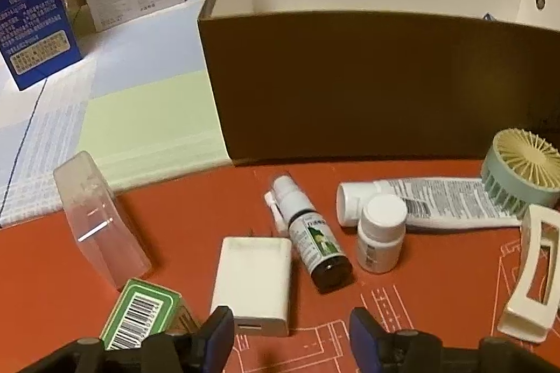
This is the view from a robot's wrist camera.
Measured across, the small spray bottle at <320, 251> comes to 23 mm.
Measured across, the white bottle at <379, 227> comes to 26 mm.
The scene depth at the brown box at <347, 42> is 213 mm.
The small spray bottle at <320, 251> is at a depth of 223 mm.
